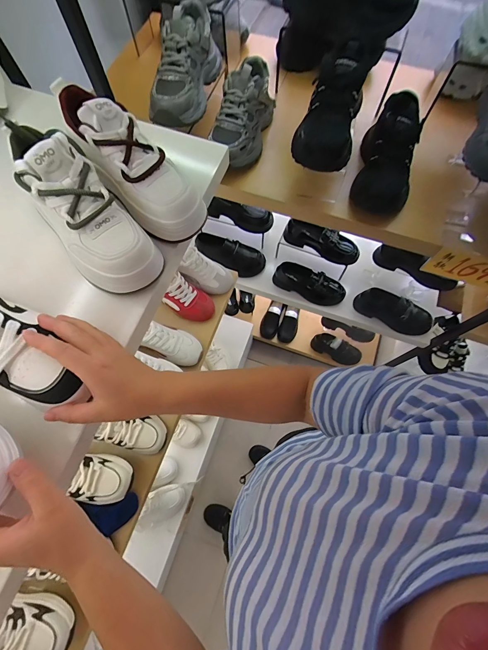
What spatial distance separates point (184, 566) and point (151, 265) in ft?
4.566

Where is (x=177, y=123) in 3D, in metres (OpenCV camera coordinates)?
(-0.121, -0.365, 0.561)

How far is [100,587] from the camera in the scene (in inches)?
11.27

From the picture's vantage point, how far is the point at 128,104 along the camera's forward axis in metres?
0.848

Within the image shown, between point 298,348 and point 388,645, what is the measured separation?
1293 mm

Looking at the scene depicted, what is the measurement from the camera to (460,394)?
245 millimetres

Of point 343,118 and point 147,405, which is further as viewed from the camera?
point 343,118

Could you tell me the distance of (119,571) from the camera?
30.2cm

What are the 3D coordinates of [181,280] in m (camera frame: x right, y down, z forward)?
(-0.157, -0.114, 0.779)

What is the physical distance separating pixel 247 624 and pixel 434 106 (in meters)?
0.949

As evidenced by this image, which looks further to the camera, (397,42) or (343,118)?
(397,42)

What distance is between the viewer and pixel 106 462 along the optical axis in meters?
0.640

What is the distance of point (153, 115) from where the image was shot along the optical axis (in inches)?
22.36

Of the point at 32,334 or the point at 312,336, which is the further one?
the point at 312,336

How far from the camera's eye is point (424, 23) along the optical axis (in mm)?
731

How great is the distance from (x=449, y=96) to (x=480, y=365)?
978mm

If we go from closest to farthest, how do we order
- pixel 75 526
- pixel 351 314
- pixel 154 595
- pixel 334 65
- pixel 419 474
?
pixel 419 474 → pixel 75 526 → pixel 154 595 → pixel 334 65 → pixel 351 314

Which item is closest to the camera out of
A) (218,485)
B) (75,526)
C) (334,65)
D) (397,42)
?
(75,526)

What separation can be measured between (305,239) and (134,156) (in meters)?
0.643

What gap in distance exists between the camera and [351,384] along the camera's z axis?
1.112ft

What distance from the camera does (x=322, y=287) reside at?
3.198 ft

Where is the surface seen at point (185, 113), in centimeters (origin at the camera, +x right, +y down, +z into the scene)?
(-10.5, -38.3, 55.9)

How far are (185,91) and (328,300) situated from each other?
2.145 ft
